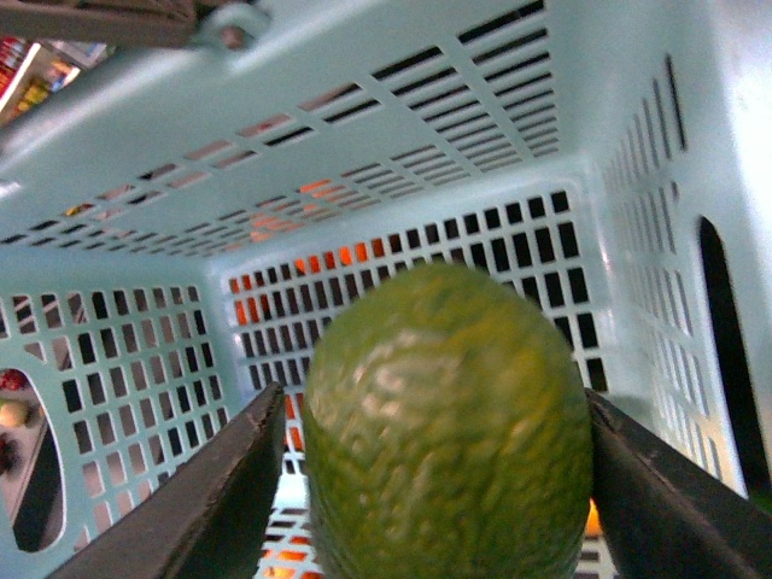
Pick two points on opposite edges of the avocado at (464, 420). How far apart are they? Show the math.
Real size ≈ 5.1 cm
Endpoints: (303, 420), (591, 420)
Size in pixels = 591 - 303 = 288 px
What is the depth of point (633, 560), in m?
0.076
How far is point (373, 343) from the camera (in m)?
0.077
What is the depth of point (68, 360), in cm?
29.5
